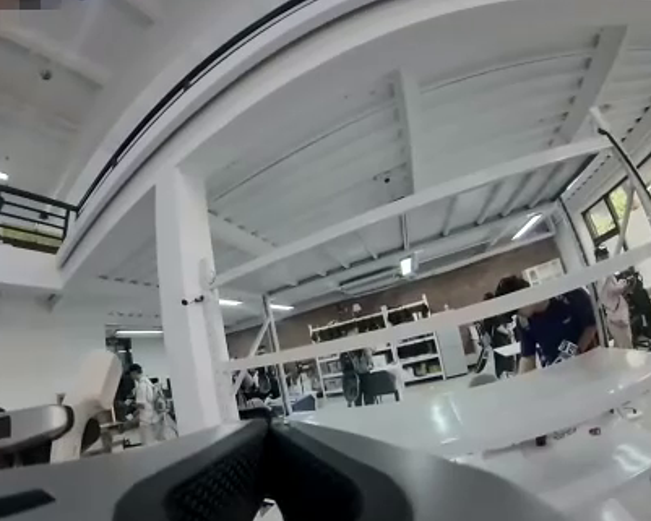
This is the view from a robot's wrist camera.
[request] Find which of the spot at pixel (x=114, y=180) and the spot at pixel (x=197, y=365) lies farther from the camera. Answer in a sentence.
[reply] Of the pair the spot at pixel (x=114, y=180) and the spot at pixel (x=197, y=365), the one farther out is the spot at pixel (x=114, y=180).
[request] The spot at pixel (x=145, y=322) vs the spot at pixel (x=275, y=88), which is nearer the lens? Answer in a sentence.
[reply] Of the spot at pixel (x=145, y=322) and the spot at pixel (x=275, y=88), nearest the camera position is the spot at pixel (x=275, y=88).
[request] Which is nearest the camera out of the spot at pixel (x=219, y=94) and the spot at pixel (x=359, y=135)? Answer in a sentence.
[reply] Checking the spot at pixel (x=219, y=94) against the spot at pixel (x=359, y=135), the one with less depth is the spot at pixel (x=219, y=94).
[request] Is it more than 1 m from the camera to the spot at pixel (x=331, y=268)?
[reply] yes
